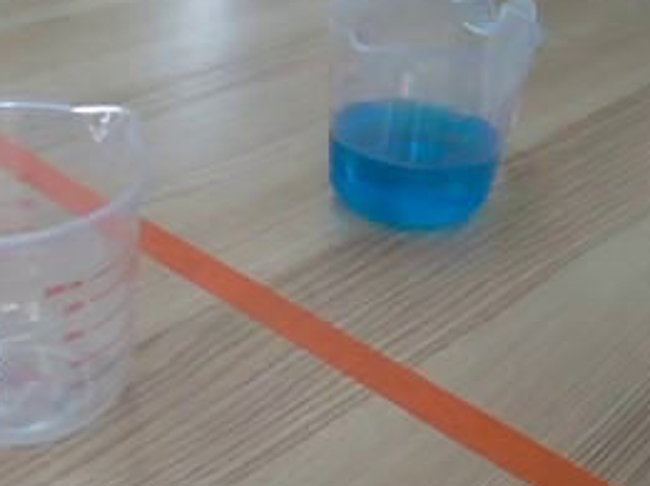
Question: how far is it the spot at column 267, row 228 to the spot at column 197, row 78
In centimeters, please.
Answer: roughly 18.2 centimetres

Question: Estimate, in the real 3D scene, the distance from the spot at column 207, row 155 to the spot at column 267, row 387. In centimeters, please.
Answer: roughly 18.9 centimetres

Question: Range to the spot at column 404, row 153 (centimeters)?
Answer: roughly 42.9 centimetres

Question: Please identify which of the spot at column 267, row 310 and the spot at column 267, row 228 is nearest the camera.
Answer: the spot at column 267, row 310

Question: So how far is the spot at column 267, row 310 from the spot at column 439, row 148 (centimeters)?
Answer: roughly 10.5 centimetres

Question: Guess how far the spot at column 439, row 148 is from the lens. In centimeters, please.
Answer: roughly 42.9 centimetres

Question: is the spot at column 197, row 78 closer than 40 centimetres to the camera
Yes or no?
Answer: no

Question: The spot at column 267, row 387 closer than 50 centimetres to the lens? Yes or no?
Answer: yes

